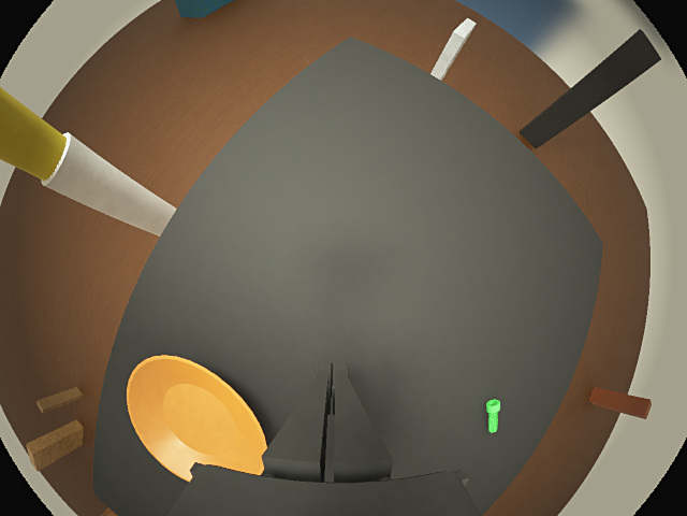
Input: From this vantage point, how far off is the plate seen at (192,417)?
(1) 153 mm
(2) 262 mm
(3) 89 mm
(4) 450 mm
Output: (1) 153 mm
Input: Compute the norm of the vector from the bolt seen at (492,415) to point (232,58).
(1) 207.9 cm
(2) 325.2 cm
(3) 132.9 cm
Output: (1) 207.9 cm
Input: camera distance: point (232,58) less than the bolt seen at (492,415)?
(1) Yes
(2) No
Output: (2) No
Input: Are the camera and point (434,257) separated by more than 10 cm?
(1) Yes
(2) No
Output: (1) Yes
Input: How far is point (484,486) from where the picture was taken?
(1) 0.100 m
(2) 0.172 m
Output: (2) 0.172 m
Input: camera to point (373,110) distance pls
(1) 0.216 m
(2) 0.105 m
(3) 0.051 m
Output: (1) 0.216 m
